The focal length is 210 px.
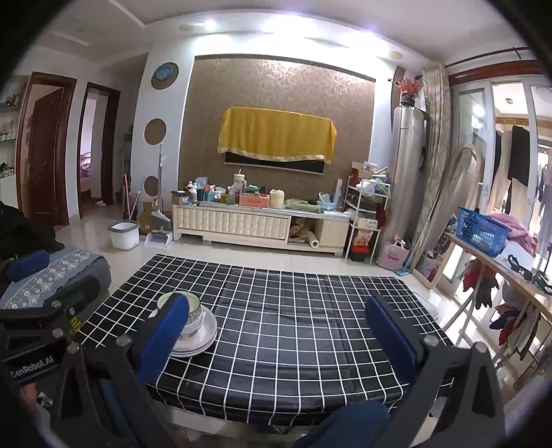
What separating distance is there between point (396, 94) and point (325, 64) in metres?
0.909

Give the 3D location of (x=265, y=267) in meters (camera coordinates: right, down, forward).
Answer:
(-0.098, 0.279, 1.765)

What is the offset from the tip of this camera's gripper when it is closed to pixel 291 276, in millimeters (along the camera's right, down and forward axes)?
(57, 136, 715)

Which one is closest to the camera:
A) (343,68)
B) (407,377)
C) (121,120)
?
(407,377)

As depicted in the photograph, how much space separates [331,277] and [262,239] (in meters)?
1.240

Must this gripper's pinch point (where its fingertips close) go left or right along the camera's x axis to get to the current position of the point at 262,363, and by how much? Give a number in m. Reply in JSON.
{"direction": "left", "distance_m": 0.034}

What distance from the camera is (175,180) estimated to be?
7.053 ft

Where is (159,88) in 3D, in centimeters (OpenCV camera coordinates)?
(-136.6, -170.2, 174.7)

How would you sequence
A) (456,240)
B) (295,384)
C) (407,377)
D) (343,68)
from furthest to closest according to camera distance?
(343,68)
(456,240)
(295,384)
(407,377)

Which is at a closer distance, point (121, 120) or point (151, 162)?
point (151, 162)

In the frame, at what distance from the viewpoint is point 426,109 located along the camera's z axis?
162.3 centimetres

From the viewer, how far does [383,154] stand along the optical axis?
210.3cm

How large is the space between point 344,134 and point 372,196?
0.760 metres

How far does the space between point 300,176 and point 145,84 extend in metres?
2.241

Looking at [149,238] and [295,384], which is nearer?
[295,384]

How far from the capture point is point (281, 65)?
1768 mm

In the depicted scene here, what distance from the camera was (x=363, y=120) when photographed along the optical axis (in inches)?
78.29

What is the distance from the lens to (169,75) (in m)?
1.699

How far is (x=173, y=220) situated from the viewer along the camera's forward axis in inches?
76.71

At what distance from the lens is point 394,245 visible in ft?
6.185

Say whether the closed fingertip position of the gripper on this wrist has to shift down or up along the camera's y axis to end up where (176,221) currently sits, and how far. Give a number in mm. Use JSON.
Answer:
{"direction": "up", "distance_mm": 164}

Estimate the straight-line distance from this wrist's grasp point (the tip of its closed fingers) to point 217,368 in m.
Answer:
0.405

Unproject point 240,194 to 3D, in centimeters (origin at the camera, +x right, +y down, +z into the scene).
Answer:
(-33.2, -36.8, 190.2)

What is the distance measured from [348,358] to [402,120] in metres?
2.251

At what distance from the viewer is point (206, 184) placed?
2.145 m

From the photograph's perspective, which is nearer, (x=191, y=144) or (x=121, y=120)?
(x=191, y=144)

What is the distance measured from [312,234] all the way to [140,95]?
268.9 cm
